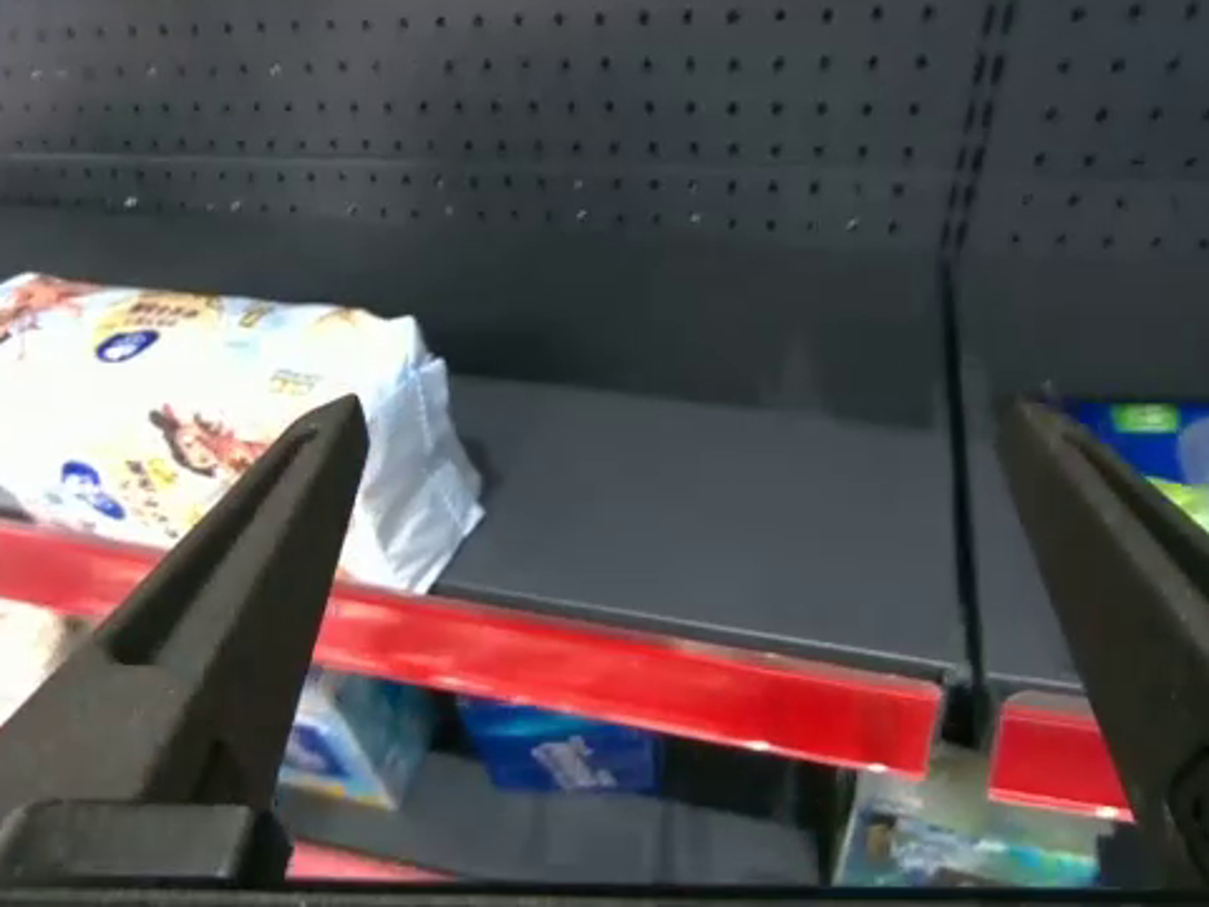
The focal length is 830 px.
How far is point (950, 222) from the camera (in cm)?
48.4
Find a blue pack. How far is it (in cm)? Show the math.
Location: (547, 752)
Endpoints: (473, 740), (659, 771)
Size in pixels = √((659 − 473)² + (771 − 740)²) = 189 px
Physical size ≈ 14.6 cm
Depth = focal length × physical size ÷ size in pixels = 830 × 14.6 ÷ 189 = 64.1 cm
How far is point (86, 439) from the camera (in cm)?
31.9
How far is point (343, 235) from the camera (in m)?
0.574
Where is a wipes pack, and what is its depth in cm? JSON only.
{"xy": [117, 394], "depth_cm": 30.2}
